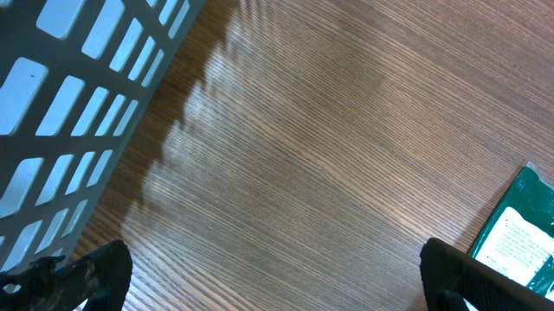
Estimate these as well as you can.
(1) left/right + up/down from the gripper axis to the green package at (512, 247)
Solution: Right: 20.0 cm; down: 10.1 cm
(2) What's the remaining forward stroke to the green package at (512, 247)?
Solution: Roughly 10.8 cm
